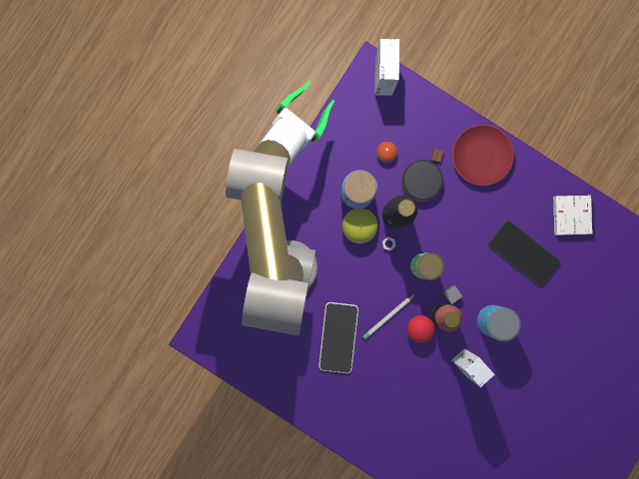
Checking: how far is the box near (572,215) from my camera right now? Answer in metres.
The distance between the lens and the box near (572,215) is 1.88m.
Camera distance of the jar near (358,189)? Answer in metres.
The jar near (358,189) has a depth from the camera of 1.77m.
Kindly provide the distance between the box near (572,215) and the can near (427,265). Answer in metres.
The 3D distance between the box near (572,215) and the can near (427,265) comes to 0.35m.
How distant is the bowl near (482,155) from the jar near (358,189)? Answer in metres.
The segment joining the jar near (358,189) and the bowl near (482,155) has a length of 0.31m.
